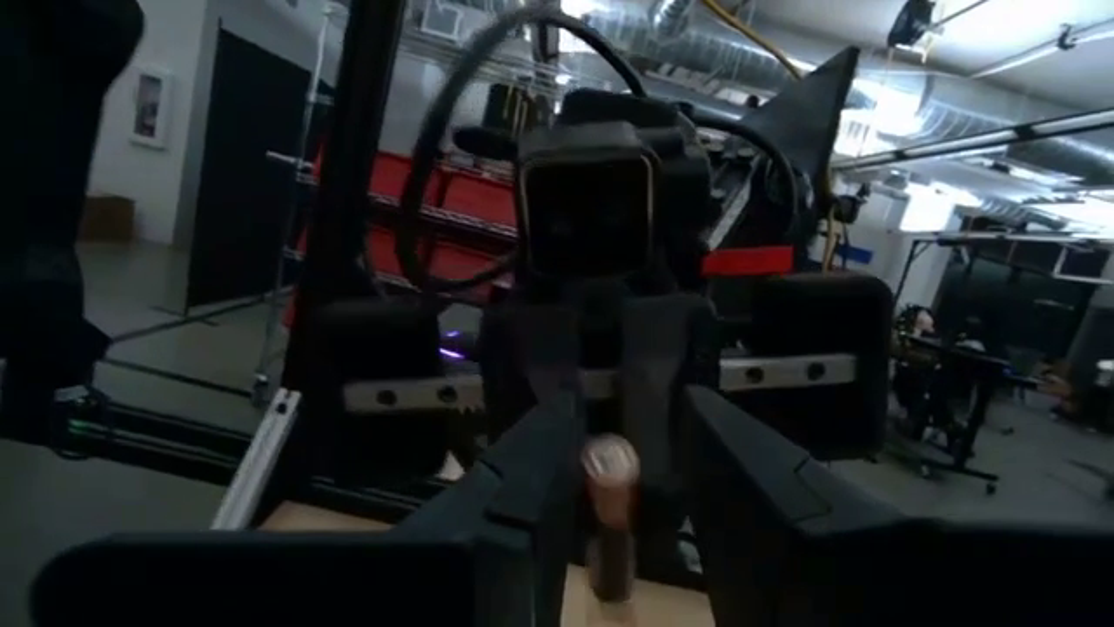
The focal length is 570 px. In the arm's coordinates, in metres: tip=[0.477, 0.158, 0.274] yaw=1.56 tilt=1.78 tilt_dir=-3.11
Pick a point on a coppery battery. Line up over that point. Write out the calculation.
Coppery battery: at (610, 458)
Spot straight below the gripper: (601, 470)
Offset right in the picture: about 0.001 m
Offset up in the picture: about 0.002 m
Picture right, in the arm's axes = (cos(yaw), sin(yaw)) = (cos(1.56), sin(1.56)) = (0.011, 1.000)
Picture up, in the arm's axes = (-sin(yaw), cos(yaw)) = (-1.000, 0.011)
Move = offset right * picture right + offset up * picture up = 0.001 * (0.011, 1.000) + 0.002 * (-1.000, 0.011) = (-0.002, 0.001) m
New position = tip + move = (0.477, 0.158) + (-0.002, 0.001) = (0.475, 0.159) m
Distance to move = sqrt((-0.002)^2 + 0.001^2) = 0.002 m
Lined up before the move (within 0.02 m)? 0.002 < 0.02, so yes
